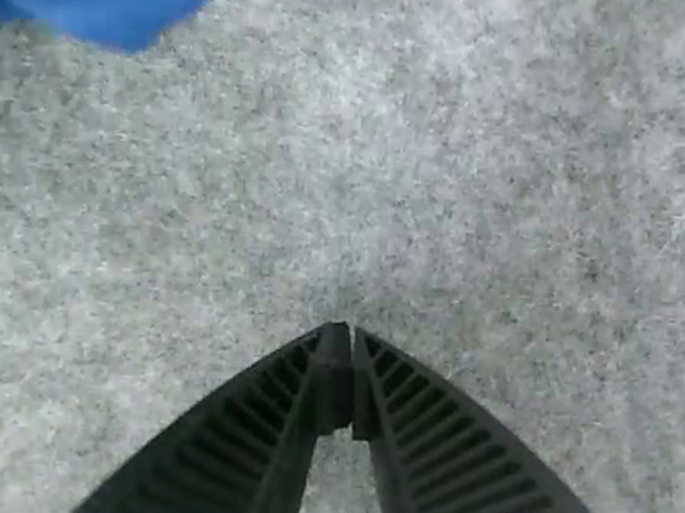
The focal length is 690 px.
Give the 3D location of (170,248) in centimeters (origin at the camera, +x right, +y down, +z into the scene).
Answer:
(-3.7, -0.2, 15.3)

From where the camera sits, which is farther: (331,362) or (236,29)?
(236,29)

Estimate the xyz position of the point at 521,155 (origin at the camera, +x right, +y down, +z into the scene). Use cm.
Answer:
(4.0, -2.3, 15.2)

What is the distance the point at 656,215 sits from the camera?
0.150m

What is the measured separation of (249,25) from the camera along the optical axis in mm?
153

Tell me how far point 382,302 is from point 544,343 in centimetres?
3.7

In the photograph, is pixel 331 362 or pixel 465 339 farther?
pixel 465 339

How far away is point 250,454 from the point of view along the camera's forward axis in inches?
3.89

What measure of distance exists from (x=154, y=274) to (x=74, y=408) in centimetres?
3.2

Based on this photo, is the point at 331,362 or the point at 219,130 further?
the point at 219,130

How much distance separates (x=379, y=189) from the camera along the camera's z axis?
15.2cm

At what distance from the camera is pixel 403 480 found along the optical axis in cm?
9.4

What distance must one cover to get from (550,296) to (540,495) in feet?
0.227

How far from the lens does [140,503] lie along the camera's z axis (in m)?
0.090

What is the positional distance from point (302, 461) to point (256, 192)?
0.063m

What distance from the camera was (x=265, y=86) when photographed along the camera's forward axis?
0.502ft

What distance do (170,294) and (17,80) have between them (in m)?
0.056

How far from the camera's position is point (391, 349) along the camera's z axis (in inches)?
4.78

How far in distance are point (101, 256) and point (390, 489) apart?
0.284ft

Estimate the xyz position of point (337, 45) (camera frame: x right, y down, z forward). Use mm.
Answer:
(-1, -47, 153)

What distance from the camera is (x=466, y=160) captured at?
152mm
